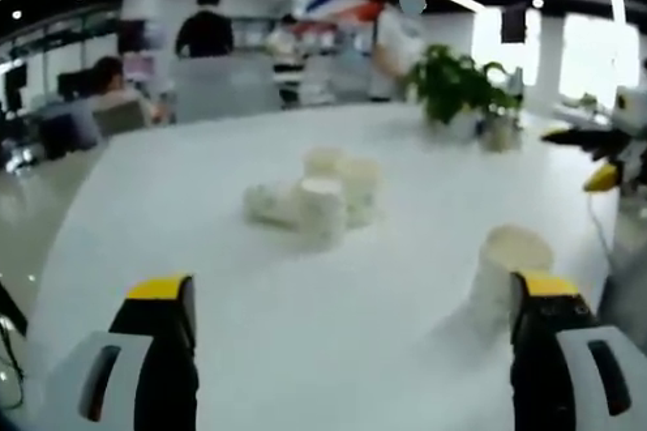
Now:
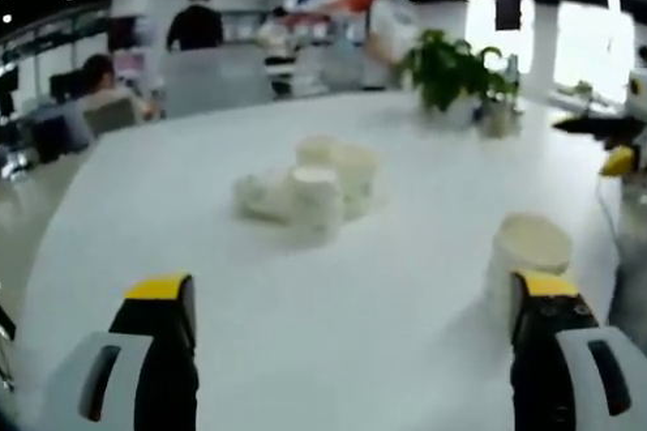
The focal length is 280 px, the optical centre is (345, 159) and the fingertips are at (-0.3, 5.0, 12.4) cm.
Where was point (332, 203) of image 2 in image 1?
[336, 213]
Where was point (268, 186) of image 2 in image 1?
[277, 195]
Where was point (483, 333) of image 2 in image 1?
[471, 339]
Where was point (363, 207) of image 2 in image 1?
[365, 216]
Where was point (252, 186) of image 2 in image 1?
[262, 195]
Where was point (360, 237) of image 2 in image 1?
[362, 244]
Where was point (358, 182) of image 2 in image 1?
[361, 193]
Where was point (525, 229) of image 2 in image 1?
[512, 241]
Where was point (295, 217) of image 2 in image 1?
[302, 223]
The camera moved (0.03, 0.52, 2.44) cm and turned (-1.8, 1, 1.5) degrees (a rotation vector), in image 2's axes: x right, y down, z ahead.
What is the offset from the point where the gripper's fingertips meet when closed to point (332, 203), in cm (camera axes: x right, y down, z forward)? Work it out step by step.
Match in image 1: (336, 213)
Lens distortion: small
Corrected for the turn = (336, 213) rotated by (1.8, -1, -1.5) degrees = (332, 204)
Shift in y = 204 − 203 = 1 px, too small to triangulate
Estimated depth ≈ 30.3 cm
Right of the camera = (x − centre x) × depth / focal length = (332 − 345) × 30.3 / 280 = -1.4 cm
Down from the camera = (y − centre y) × depth / focal length = (203 − 159) × 30.3 / 280 = 4.8 cm
From the fingertips = (right, down, depth) − fingertips = (-1.4, 4.8, 30.3) − (-0.3, 5.0, 12.4) = (-1.1, -0.2, 17.9) cm
Is that point where the fingertips would close? no
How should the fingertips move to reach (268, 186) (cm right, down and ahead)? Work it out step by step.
Match in image 1: (277, 195)
Lens distortion: small
Corrected for the turn = (277, 195) rotated by (1.8, -1, -1.5) degrees = (273, 188)
Shift in x = 273 − 268 = 5 px, too small to triangulate
Estimated depth ≈ 34.2 cm
Right of the camera ≈ -9.7 cm
Down from the camera ≈ 3.4 cm
From the fingertips = (right, down, depth) − fingertips = (-9.7, 3.4, 34.2) − (-0.3, 5.0, 12.4) = (-9.4, -1.6, 21.8) cm
Is that point where the fingertips would close? no
